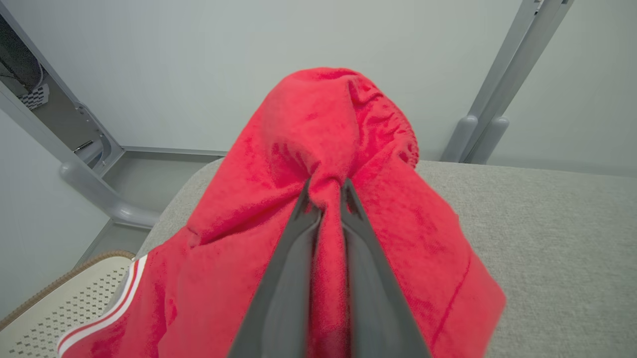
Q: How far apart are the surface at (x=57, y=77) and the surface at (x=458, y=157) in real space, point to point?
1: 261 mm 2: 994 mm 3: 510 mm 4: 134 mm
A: 2
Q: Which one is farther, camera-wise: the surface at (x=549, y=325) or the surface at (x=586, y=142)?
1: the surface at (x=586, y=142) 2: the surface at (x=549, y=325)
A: 1
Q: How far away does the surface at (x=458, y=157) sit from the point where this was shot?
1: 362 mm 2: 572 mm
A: 2
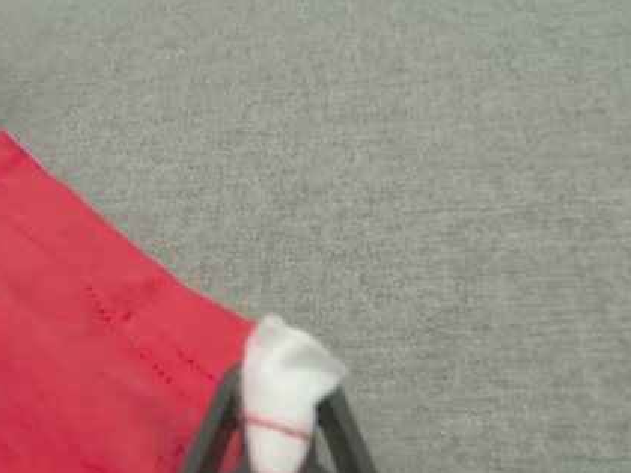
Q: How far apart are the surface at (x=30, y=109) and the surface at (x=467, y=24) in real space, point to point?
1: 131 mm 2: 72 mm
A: 1
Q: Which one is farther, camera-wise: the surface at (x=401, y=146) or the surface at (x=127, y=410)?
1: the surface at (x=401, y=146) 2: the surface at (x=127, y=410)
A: 1
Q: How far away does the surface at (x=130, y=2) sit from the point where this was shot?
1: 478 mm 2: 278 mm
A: 2
